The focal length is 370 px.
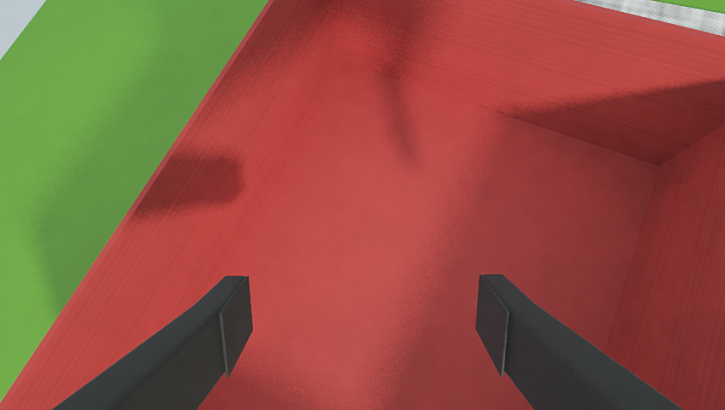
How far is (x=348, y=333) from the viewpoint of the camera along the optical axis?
19.1 centimetres

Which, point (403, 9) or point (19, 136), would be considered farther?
point (19, 136)

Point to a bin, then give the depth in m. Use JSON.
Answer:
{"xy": [422, 200], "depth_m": 0.208}

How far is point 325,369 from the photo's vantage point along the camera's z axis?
0.187m

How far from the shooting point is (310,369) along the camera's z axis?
0.615 ft

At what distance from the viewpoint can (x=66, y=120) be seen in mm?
265

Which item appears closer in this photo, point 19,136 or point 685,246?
point 685,246

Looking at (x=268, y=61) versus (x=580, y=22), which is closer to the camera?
(x=580, y=22)

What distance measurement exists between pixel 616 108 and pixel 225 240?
8.14 inches

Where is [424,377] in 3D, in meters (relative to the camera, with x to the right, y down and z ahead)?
(0.030, 0.084, 0.180)

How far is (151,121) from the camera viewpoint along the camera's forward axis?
255 millimetres

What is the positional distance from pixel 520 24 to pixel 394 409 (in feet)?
0.605

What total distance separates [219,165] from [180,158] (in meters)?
0.024

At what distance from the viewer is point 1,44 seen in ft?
4.844

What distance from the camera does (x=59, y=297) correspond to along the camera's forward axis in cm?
22.3

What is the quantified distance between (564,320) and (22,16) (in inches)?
85.34

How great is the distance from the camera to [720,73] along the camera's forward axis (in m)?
0.138

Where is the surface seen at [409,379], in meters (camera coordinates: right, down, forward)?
(0.023, 0.086, 0.180)
